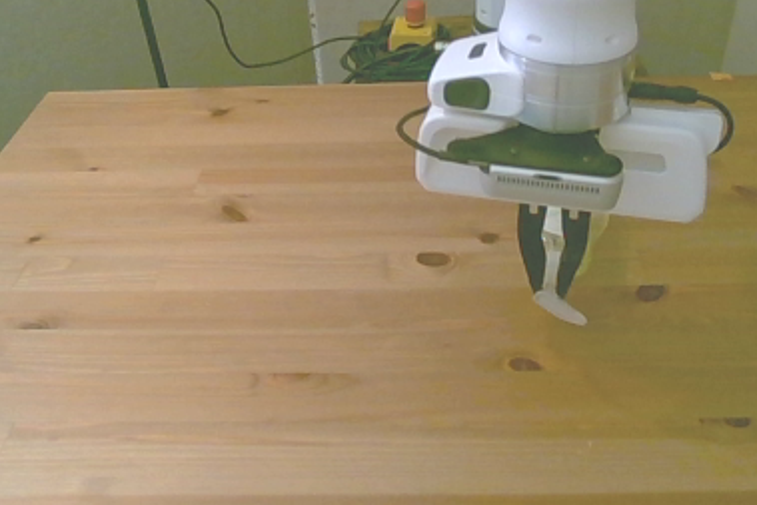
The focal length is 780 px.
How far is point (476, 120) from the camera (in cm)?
52.7
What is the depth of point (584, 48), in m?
0.465
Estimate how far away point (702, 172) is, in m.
0.511
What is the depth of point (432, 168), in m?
0.569
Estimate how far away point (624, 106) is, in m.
0.503
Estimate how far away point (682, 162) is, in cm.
51.1
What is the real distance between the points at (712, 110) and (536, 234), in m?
0.156
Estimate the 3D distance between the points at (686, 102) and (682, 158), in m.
0.037
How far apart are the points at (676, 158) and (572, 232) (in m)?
0.100
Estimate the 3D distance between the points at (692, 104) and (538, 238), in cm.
15.3
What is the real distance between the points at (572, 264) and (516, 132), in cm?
12.5
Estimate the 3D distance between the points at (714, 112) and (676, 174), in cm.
4.7
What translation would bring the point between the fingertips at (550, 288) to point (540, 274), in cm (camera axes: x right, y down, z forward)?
-1.1, -1.4, -1.9
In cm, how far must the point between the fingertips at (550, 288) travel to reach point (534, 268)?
3.3
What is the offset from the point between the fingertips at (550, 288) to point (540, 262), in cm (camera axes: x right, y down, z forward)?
-1.3, -2.5, -2.5
